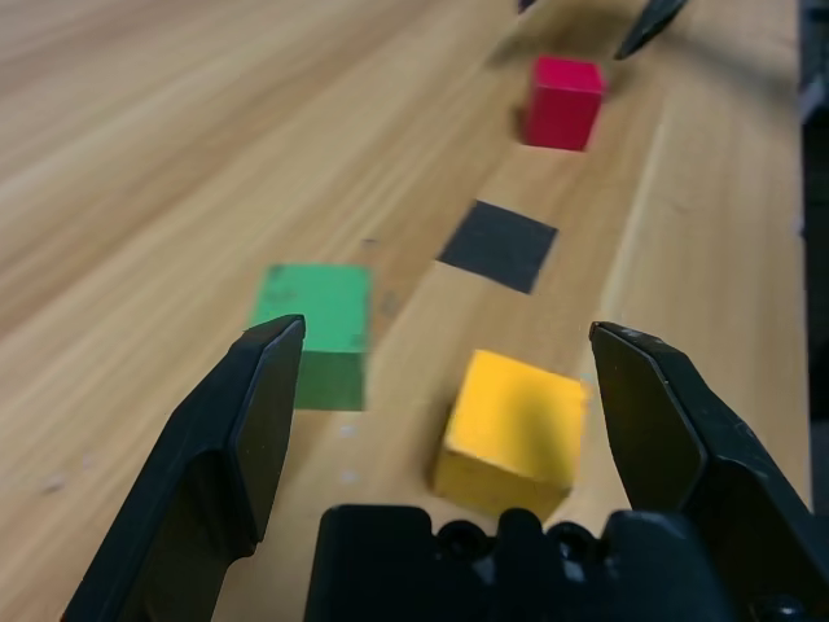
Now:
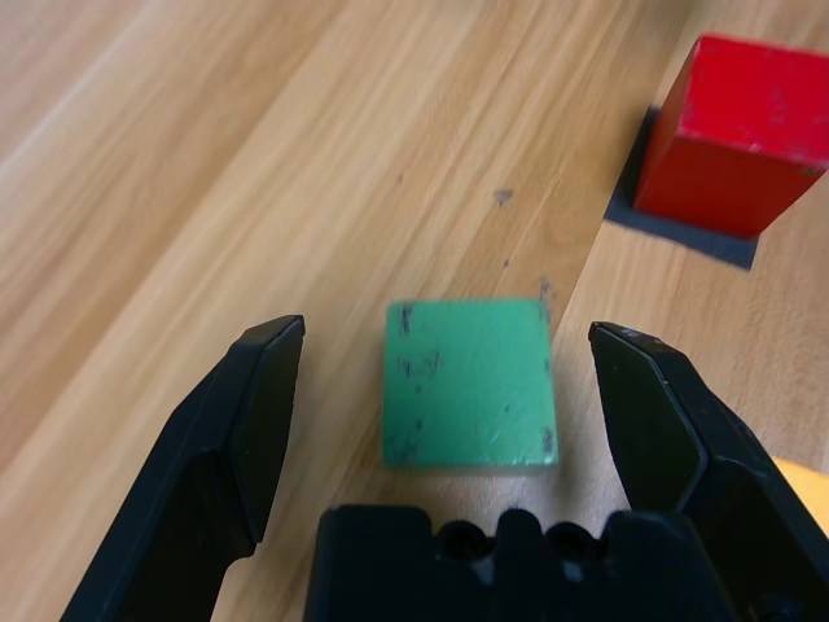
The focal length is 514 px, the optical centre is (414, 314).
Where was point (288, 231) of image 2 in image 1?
[208, 252]
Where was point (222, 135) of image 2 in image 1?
[170, 191]
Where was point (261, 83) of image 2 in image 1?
[206, 164]
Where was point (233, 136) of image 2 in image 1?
[179, 192]
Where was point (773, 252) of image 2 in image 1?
[546, 285]
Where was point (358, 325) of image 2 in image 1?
[249, 312]
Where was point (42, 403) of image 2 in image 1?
out of view
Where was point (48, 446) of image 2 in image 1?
out of view
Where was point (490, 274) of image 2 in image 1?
hidden
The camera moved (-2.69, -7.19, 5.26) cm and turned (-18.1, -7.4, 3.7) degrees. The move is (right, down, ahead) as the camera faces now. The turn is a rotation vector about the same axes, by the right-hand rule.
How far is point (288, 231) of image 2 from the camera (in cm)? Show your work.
Same point in image 1: (208, 252)
Lens distortion: small
Corrected for the turn = (208, 252) rotated by (18.1, 7.4, -3.7) degrees = (259, 94)
Parallax in y = 94 - 231 = -137 px
Pixels from centre = 94 - 314 = -220 px
Depth = (focal length * move down - pixels from centre * move ahead) / parallax = (514 * (-7.19) - (-220) * 5.26) / (-137) = (-3695.66 - (-1157.2)) / (-137) = -2538.46 / (-137) = 18.5 cm
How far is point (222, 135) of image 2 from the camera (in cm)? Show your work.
Same point in image 1: (170, 191)
Lens distortion: small
Corrected for the turn = (170, 191) rotated by (18.1, 7.4, -3.7) degrees = (209, 28)
Parallax in y = 28 - 135 = -107 px
Pixels from centre = 28 - 314 = -286 px
Depth = (focal length * move down - pixels from centre * move ahead) / parallax = (514 * (-7.19) - (-286) * 5.26) / (-107) = (-3695.66 - (-1504.36)) / (-107) = -2191.3 / (-107) = 20.5 cm
